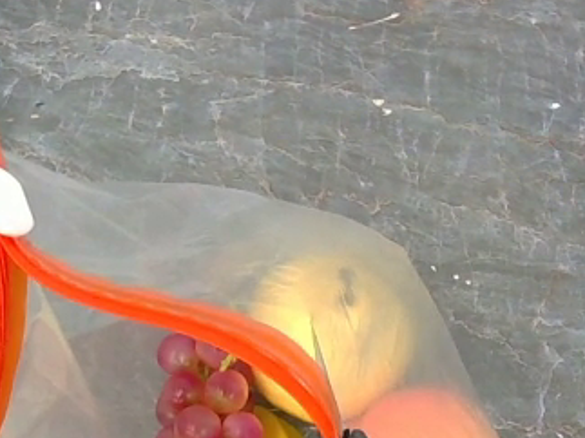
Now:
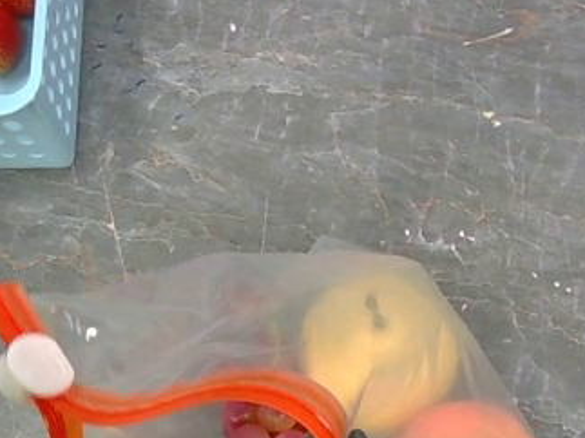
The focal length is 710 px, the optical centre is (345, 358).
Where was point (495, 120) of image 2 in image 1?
[385, 108]
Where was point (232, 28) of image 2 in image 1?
[97, 6]
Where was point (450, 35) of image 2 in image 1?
[334, 18]
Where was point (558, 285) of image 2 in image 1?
[458, 277]
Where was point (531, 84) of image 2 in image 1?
[420, 71]
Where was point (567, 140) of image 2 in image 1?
[459, 128]
